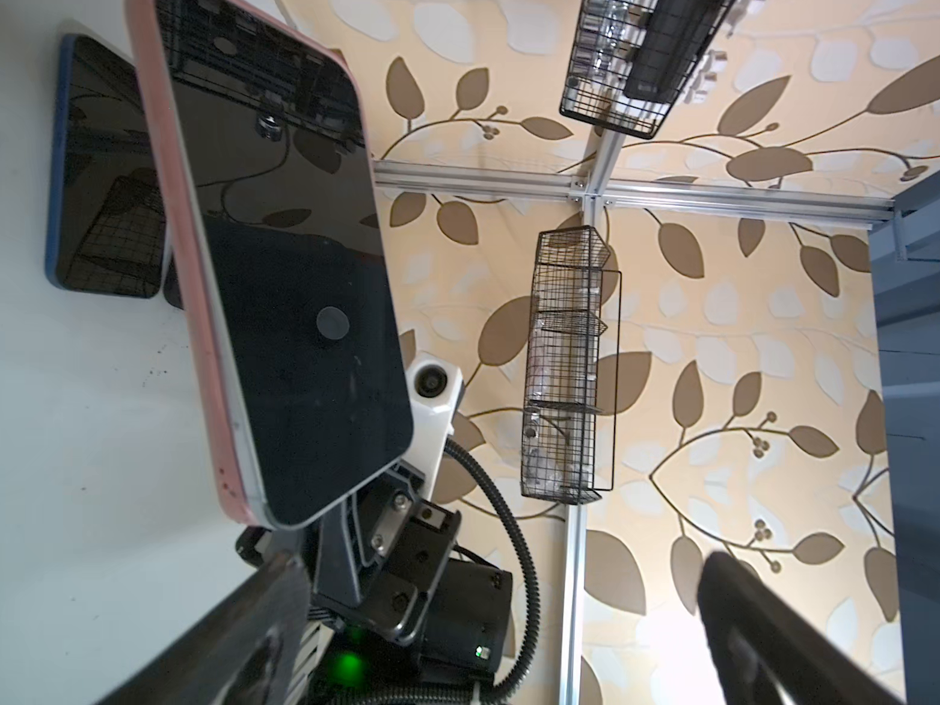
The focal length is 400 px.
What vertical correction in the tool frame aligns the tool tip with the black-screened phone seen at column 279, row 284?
Around 46 mm up, I think.
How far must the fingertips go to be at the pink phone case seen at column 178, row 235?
That's about 122 mm.
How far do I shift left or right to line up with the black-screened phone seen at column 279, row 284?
72 mm to the left or so.
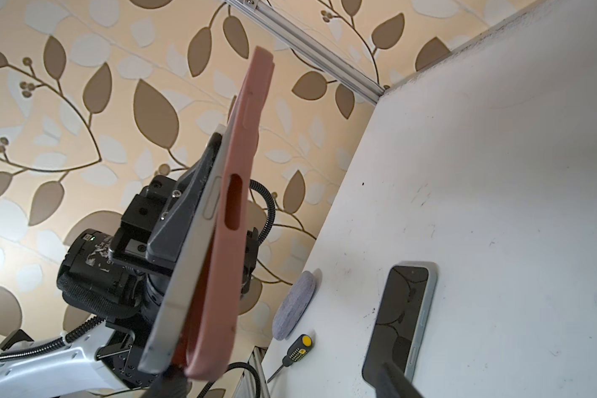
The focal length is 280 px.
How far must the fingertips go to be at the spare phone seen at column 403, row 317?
That's about 298 mm.
